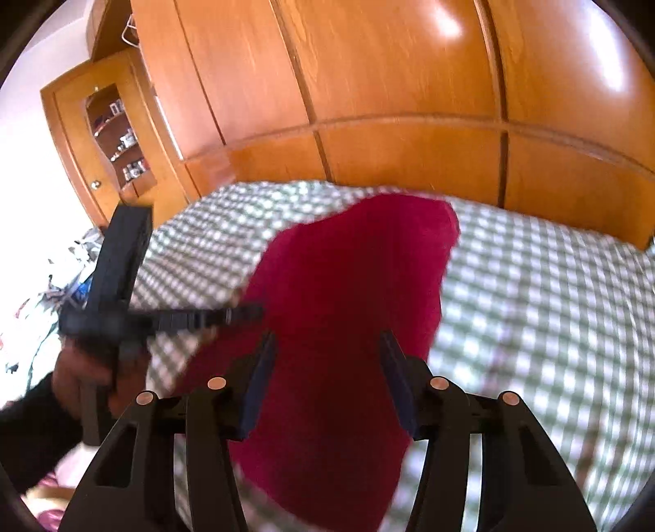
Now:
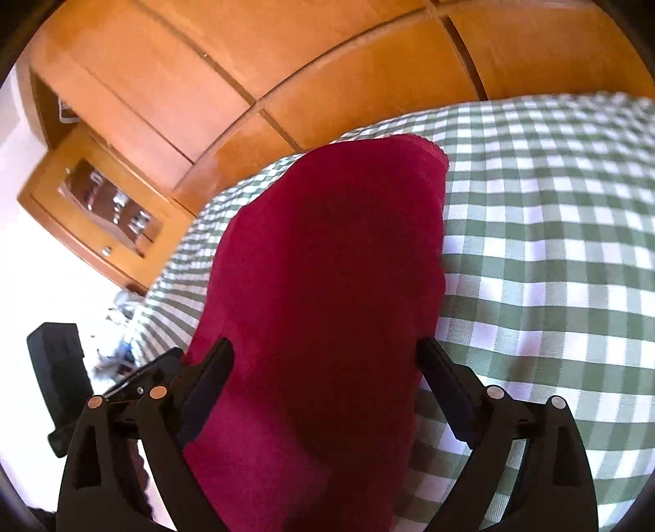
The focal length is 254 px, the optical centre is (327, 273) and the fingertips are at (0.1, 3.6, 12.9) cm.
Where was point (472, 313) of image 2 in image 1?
[456, 357]
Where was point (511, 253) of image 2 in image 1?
[489, 326]
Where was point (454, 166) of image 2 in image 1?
[466, 256]
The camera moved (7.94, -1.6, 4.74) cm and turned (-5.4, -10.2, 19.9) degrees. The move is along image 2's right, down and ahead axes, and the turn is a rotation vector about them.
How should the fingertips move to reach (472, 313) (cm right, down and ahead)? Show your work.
Match in image 1: (456, 357)
Lens distortion: too large to triangulate
Depth ≈ 12.7 cm
Right of the camera ≈ 8.3 cm
Down from the camera ≈ 2.3 cm
Offset = (right, down, depth) − fingertips = (8.3, 2.3, 12.7) − (0.1, 3.6, 12.9) = (8.2, -1.3, -0.2) cm
Would the fingertips close on that exact spot? no
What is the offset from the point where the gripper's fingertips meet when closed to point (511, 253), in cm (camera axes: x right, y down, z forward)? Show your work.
Match in image 1: (489, 326)
Lens distortion: too large to triangulate
Depth ≈ 12.6 cm
Right of the camera ≈ 11.3 cm
Down from the camera ≈ -1.2 cm
Offset = (right, down, depth) − fingertips = (11.3, -1.2, 12.6) − (0.1, 3.6, 12.9) = (11.2, -4.8, -0.3) cm
Would the fingertips close on that exact spot? no
